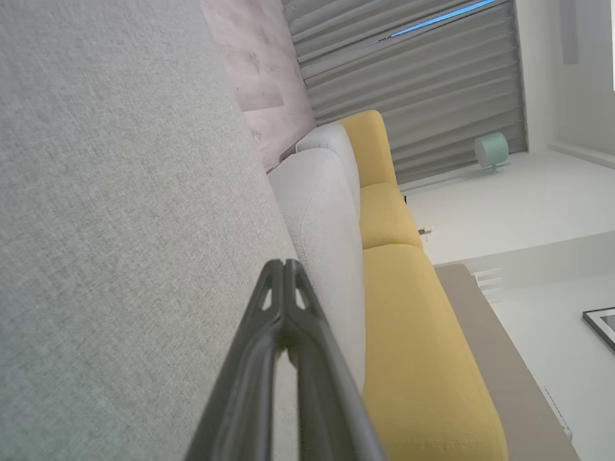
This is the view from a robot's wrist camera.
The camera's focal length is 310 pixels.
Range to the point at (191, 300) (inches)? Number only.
6.9
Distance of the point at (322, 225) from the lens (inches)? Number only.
29.8
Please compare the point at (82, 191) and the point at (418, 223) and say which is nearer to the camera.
point at (82, 191)
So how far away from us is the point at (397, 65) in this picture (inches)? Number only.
128.4
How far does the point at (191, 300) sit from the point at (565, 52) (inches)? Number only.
154.1
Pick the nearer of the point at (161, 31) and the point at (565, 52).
point at (161, 31)
